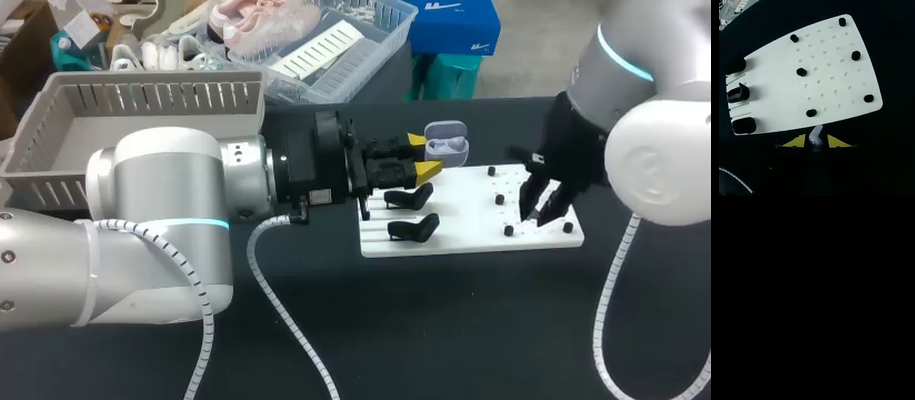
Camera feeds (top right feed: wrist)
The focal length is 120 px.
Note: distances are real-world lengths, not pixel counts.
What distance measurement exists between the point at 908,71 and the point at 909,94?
0.035 m

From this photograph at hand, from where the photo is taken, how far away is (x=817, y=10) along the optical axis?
0.572 feet

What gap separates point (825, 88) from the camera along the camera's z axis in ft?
0.538

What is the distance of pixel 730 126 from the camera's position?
229 mm

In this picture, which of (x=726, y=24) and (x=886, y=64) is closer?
(x=886, y=64)

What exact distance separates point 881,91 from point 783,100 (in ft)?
0.487

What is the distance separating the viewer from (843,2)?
16.2 cm

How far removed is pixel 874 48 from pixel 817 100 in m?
0.117

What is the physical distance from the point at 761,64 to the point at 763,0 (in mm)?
208

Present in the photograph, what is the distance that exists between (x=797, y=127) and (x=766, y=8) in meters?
0.276

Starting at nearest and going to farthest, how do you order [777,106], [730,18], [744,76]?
[777,106] < [744,76] < [730,18]

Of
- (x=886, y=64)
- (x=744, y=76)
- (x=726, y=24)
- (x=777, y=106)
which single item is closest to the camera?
(x=886, y=64)

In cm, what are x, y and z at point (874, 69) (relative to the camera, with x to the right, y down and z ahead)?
(8.2, -4.0, 15.3)

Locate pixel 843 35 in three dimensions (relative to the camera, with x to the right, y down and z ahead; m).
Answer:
(0.040, -0.092, 0.156)

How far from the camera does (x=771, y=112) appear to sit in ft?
0.617

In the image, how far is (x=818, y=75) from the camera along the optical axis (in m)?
0.166

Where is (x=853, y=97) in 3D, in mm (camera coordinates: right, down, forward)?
(49, -1, 155)

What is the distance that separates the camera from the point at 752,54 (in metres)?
0.199

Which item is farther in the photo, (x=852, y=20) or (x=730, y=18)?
(x=730, y=18)

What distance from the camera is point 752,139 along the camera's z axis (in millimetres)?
210

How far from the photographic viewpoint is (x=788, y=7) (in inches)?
7.51

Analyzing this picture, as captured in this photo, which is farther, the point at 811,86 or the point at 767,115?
the point at 767,115

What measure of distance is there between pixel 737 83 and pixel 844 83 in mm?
215
